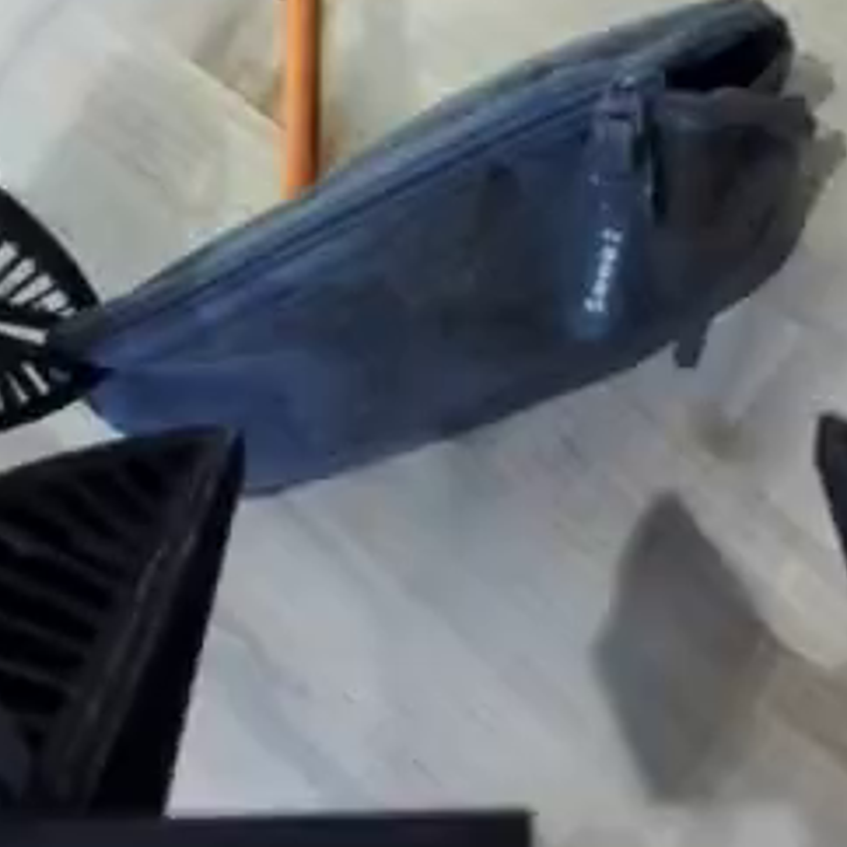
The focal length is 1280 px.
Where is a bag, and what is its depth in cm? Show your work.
Pixel: (533, 246)
Edges: (108, 377), (805, 145)
Apparent span = √((805 − 108)² + (377 − 145)²) = 735 px
Actual span ≈ 20.0 cm
Depth = focal length × actual span / apparent span = 1280 × 20.0 / 735 = 34.8 cm
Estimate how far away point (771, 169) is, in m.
0.337
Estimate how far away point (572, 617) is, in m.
0.379
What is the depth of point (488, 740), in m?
0.383
